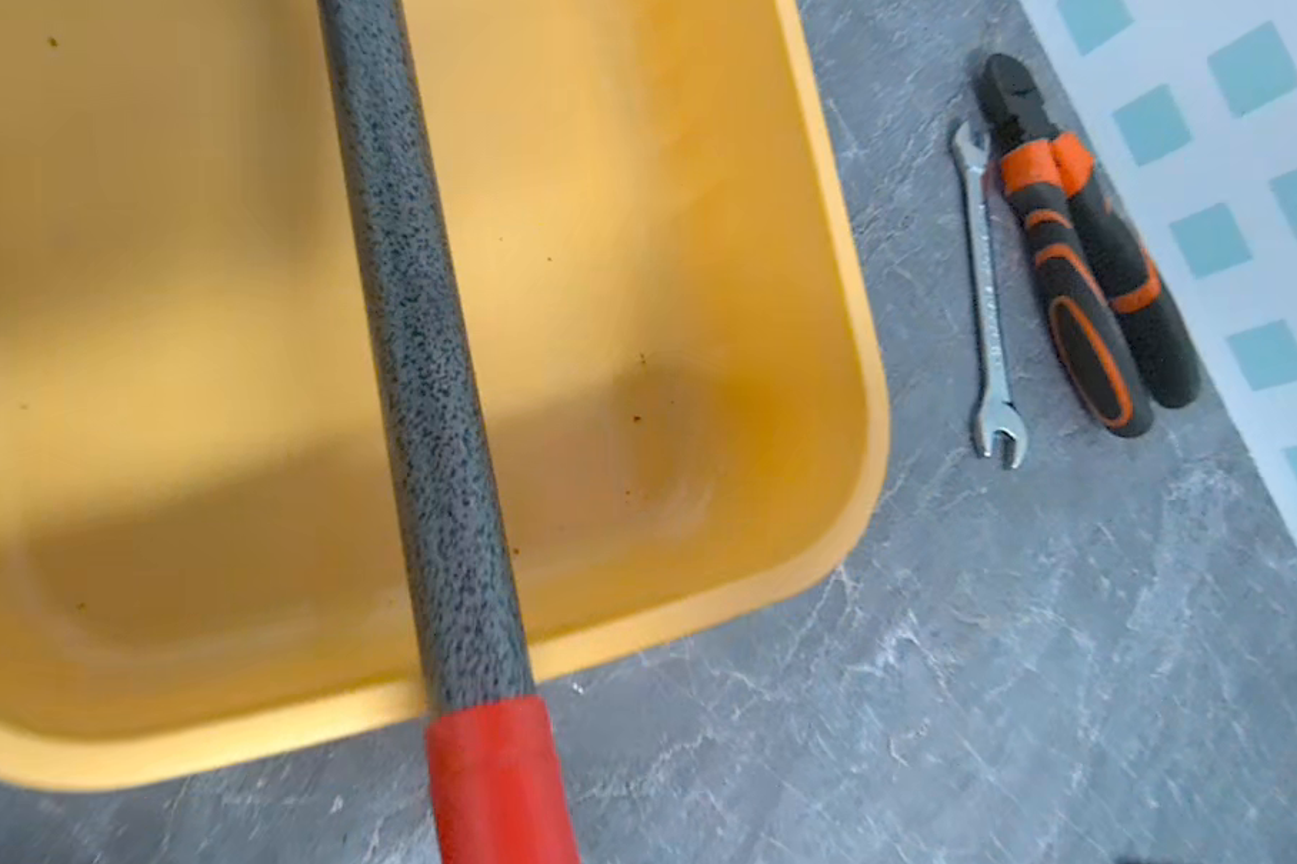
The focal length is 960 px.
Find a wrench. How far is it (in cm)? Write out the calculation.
Position in the image: (996, 420)
Opposite edges: (976, 118), (1002, 464)
Size in pixels = sqrt((1002 - 976)**2 + (464 - 118)**2) = 347 px
True size ~ 14.0 cm
Depth = focal length * true size / size in pixels = 960 * 14.0 / 347 = 38.7 cm
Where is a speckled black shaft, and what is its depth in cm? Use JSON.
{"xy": [444, 480], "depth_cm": 20.2}
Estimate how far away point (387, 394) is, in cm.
21.2
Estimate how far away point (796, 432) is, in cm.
29.1
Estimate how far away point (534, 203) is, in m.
0.319
